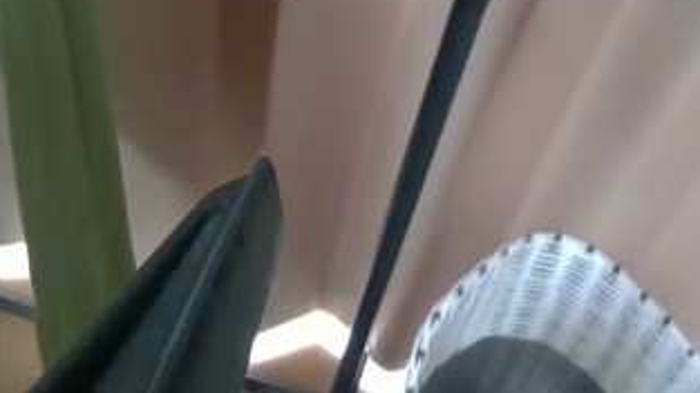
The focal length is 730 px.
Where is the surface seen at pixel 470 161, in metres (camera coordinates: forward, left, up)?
(0.774, -0.131, 0.037)

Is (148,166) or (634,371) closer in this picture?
(634,371)

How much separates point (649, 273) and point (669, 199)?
0.370 ft

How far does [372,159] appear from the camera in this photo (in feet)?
2.742

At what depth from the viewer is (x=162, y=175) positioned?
3.119ft

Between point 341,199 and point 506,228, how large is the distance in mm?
207

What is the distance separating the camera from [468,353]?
0.767 m

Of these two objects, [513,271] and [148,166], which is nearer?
[513,271]

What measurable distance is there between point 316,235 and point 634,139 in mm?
432

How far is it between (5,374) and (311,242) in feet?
1.300

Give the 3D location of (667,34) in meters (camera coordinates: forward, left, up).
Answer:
(0.614, -0.283, 0.147)

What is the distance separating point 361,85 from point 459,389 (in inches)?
13.89

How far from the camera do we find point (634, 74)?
647 millimetres

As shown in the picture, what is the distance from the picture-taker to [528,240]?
0.709m

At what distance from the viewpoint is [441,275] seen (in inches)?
35.91

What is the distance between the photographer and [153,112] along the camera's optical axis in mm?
880

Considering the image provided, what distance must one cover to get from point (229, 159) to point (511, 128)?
1.135 feet

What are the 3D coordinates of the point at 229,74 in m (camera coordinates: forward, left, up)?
(0.807, 0.122, 0.128)

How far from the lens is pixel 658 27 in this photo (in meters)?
0.611

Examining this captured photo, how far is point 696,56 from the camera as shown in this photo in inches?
24.34
